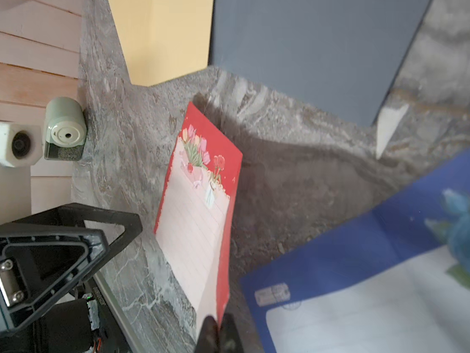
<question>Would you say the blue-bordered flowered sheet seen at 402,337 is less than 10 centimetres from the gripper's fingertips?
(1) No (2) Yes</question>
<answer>2</answer>
